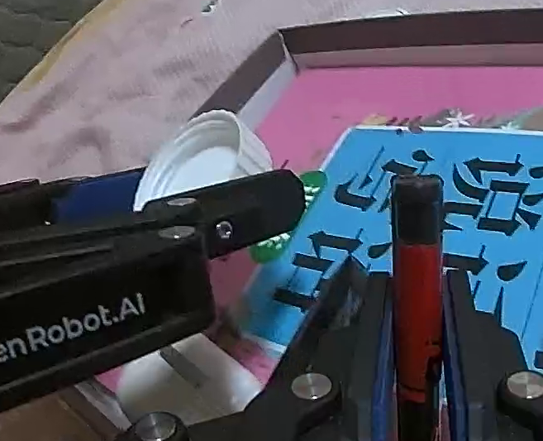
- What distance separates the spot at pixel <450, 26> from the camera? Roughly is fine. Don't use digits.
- Twenty-two centimetres.
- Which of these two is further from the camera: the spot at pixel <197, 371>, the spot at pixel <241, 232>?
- The spot at pixel <197, 371>.
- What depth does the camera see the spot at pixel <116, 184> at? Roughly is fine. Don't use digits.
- Eighteen centimetres.
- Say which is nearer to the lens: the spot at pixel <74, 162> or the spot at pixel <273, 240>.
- The spot at pixel <273, 240>.
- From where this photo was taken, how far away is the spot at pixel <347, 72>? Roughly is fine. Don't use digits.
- Twenty-eight centimetres.
